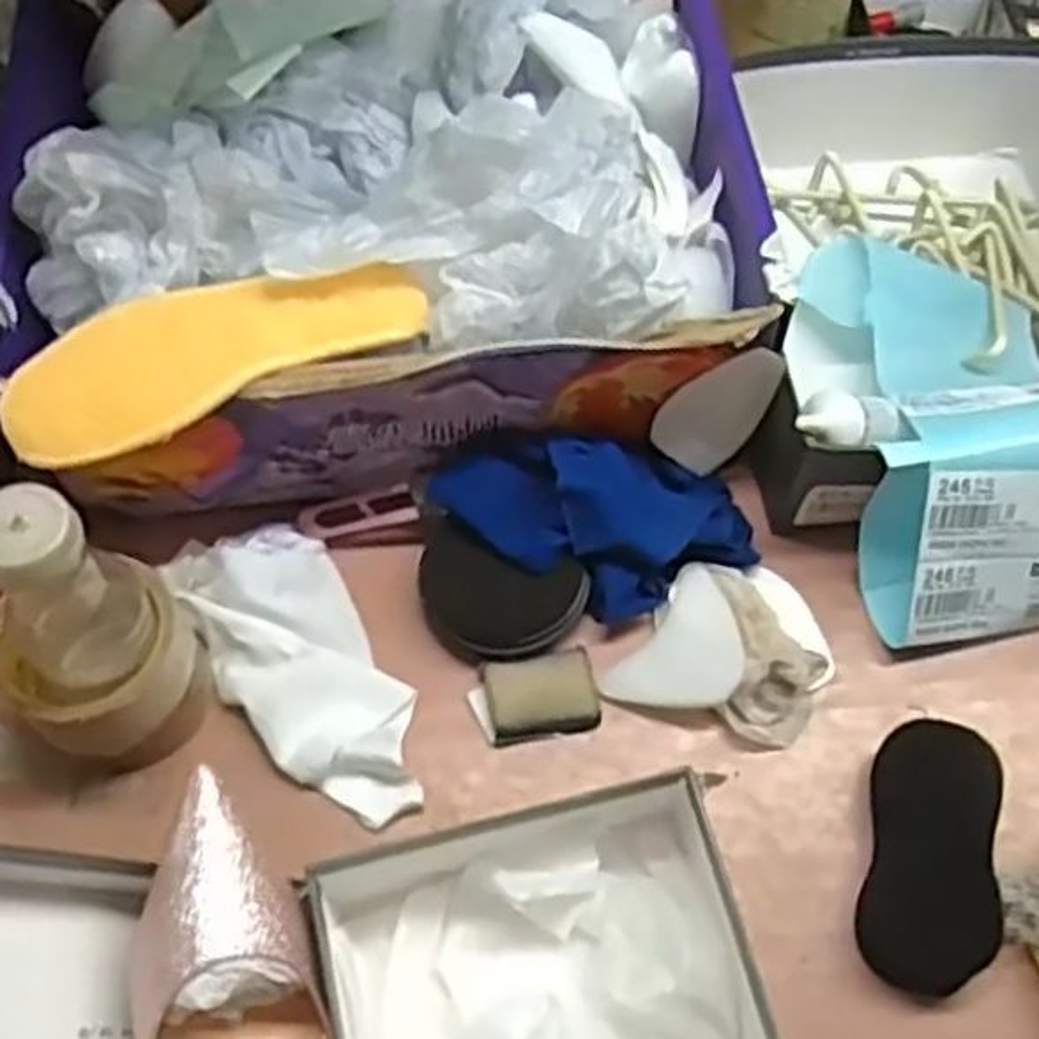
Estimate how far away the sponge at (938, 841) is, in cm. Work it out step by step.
Edge pixels: (929, 718), (927, 998)
Actual span: about 14.2 cm
Span in the image = sqrt((929 - 927)^2 + (998 - 718)^2) = 280 px
Focal length: about 1140 px
Distance from the camera = focal length * actual span / span in the image = 1140 * 14.2 / 280 = 57.8 cm
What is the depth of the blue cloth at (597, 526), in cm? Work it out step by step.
Edge pixels: (427, 484), (757, 563)
Actual span: about 18.7 cm
Span in the image = sqrt((757 - 427)^2 + (563 - 484)^2) = 339 px
Distance from the camera = focal length * actual span / span in the image = 1140 * 18.7 / 339 = 62.9 cm
